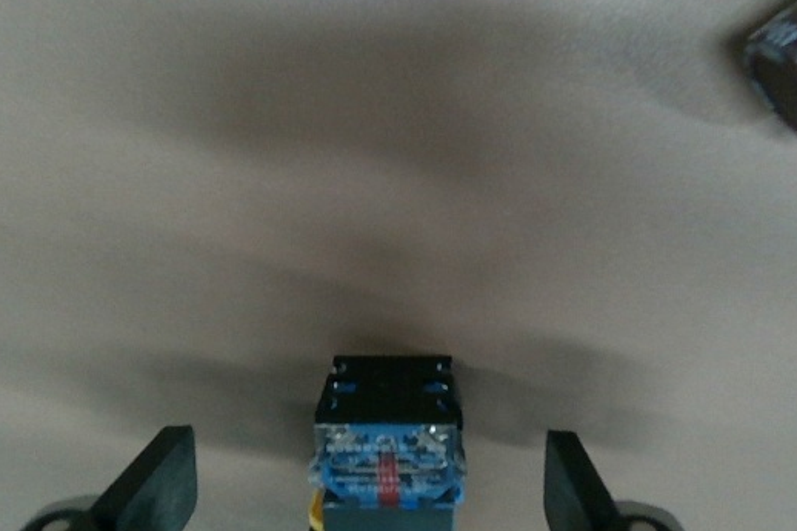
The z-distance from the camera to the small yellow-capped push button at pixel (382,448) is 5.4 inches.
